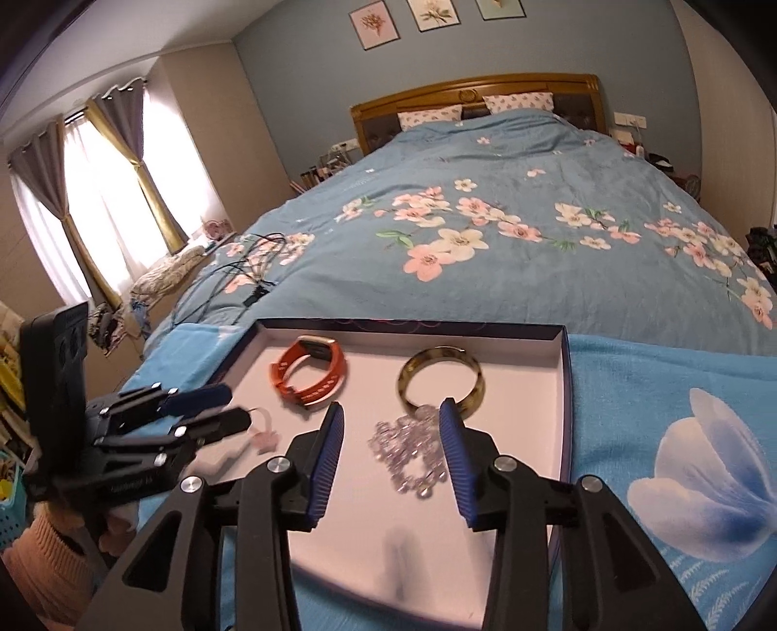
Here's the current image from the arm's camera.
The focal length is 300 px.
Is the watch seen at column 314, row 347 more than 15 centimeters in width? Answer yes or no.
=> no
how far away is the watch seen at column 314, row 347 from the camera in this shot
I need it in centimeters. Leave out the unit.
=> 25.4
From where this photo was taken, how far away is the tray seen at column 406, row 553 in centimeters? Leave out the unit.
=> 13.2
